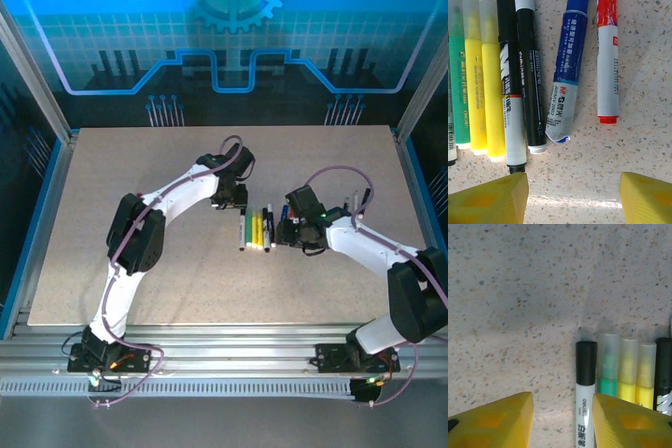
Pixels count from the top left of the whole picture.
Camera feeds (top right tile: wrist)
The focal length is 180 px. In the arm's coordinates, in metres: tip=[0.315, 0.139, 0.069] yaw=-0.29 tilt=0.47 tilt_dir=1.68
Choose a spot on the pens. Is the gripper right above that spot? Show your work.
Pens: pixel (493, 93)
Where the gripper would land: (586, 153)
Offset right in the picture: about -0.075 m
Offset up in the picture: about 0.051 m
Picture right, in the arm's axes = (cos(yaw), sin(yaw)) = (cos(-0.29), sin(-0.29)) = (0.958, -0.286)
Picture up, in the arm's axes = (-sin(yaw), cos(yaw)) = (0.286, 0.958)
Move = offset right * picture right + offset up * picture up = -0.075 * (0.958, -0.286) + 0.051 * (0.286, 0.958) = (-0.057, 0.070) m
Target = tip + move = (0.315, 0.139) + (-0.057, 0.070) = (0.258, 0.209) m
Distance to move = sqrt((-0.057)^2 + 0.070^2) = 0.090 m
Lined up (within 0.02 m)? 0.090 >= 0.02, so no
